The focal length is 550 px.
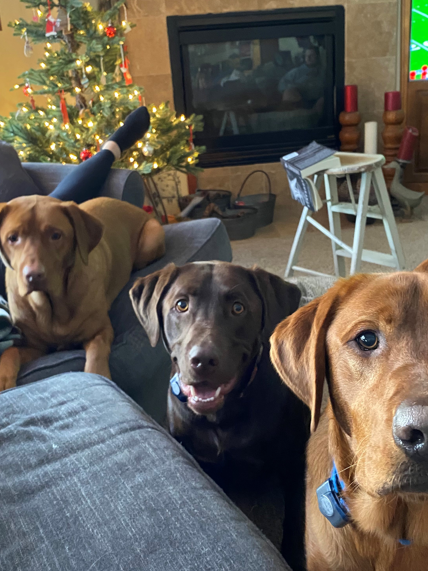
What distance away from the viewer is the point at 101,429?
1083 mm

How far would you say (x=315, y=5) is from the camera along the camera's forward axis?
15.3 ft

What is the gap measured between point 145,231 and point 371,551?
1.53 m

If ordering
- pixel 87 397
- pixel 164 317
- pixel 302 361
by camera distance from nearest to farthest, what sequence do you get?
pixel 302 361 → pixel 87 397 → pixel 164 317

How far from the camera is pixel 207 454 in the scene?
142cm

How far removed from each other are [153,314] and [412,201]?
135 inches

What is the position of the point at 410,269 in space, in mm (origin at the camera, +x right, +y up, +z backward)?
(1194, 98, -3318)

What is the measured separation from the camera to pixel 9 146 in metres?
2.27

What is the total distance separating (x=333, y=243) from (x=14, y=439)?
7.62ft

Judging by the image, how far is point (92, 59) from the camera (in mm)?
3399

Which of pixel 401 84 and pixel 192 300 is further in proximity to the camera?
pixel 401 84

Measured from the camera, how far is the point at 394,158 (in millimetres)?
4738

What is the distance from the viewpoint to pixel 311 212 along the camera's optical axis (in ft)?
15.7

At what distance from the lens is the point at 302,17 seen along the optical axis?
4690 mm

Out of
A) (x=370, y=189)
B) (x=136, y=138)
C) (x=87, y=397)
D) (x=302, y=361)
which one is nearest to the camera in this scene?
(x=302, y=361)

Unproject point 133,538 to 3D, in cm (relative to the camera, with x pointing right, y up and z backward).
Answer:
(-12, -38, -82)

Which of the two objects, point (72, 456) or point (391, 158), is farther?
point (391, 158)

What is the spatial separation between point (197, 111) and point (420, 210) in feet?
7.08

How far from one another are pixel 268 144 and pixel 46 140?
7.61 ft

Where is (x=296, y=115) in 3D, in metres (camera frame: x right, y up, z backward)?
(0.76, 1.57, -5.06)

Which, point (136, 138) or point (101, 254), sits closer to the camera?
point (101, 254)

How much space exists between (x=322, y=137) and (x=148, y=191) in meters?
1.79

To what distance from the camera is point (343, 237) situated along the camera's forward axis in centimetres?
409
